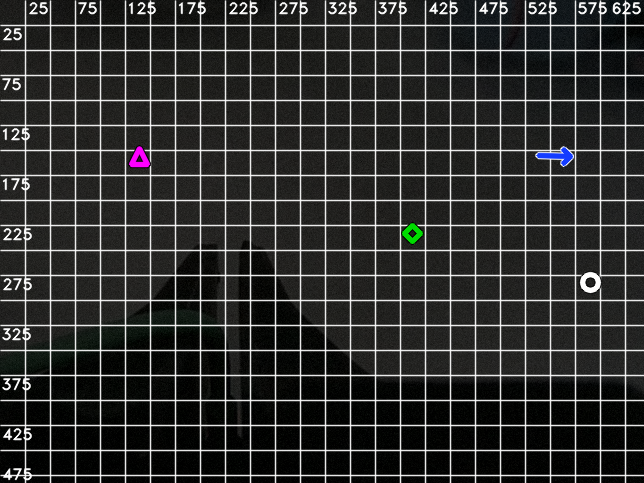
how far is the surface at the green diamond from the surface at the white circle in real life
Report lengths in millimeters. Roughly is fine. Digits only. 60
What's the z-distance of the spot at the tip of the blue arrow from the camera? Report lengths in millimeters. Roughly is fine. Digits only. 248
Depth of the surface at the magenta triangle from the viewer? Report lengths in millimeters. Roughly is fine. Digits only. 268
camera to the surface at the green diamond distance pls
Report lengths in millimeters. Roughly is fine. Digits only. 243
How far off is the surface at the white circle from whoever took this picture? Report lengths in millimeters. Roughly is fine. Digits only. 230
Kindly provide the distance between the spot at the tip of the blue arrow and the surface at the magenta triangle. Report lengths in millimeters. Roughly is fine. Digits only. 166
